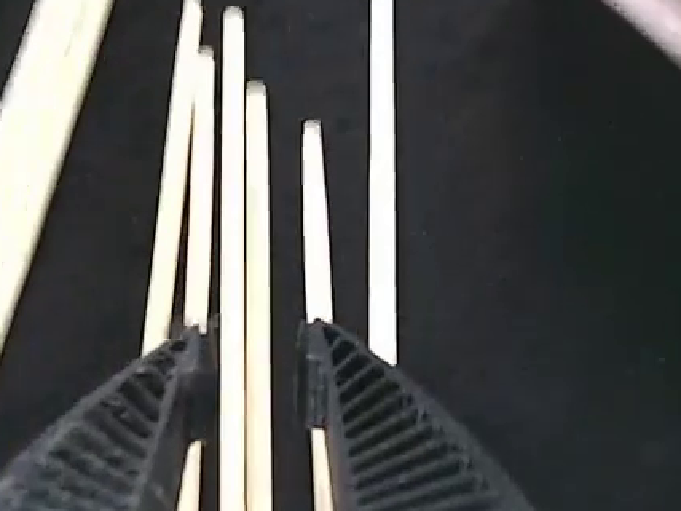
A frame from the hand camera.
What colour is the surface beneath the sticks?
The surface is black.

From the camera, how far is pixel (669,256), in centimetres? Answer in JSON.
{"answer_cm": 18.7}

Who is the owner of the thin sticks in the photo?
The photo does not reveal who owns the sticks.

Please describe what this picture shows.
The picture shows the two ribbed fingers of a gripper positioned over several slender, pale sticks lying roughly parallel on a dark surface.

